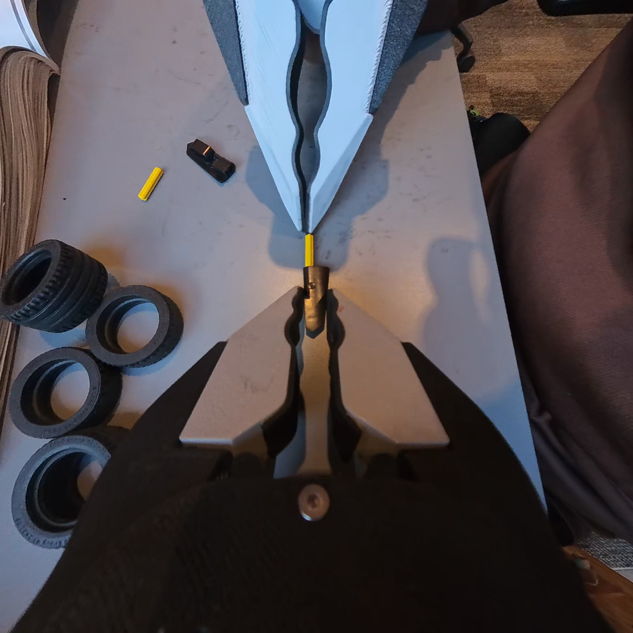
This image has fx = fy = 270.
Relative to the camera, pixel (272, 348) is deeper than pixel (177, 429) by 2.5 centimetres.
The estimated depth of pixel (397, 254) from the camera is 16.2 centimetres.
The distance separating pixel (272, 348) and pixel (397, 254) is roughly 10.7 centimetres.
Judging by eye, pixel (170, 567) is 4.2 centimetres from the camera.
In the depth comparison of pixel (153, 188) and pixel (328, 128), the closer one is pixel (328, 128).
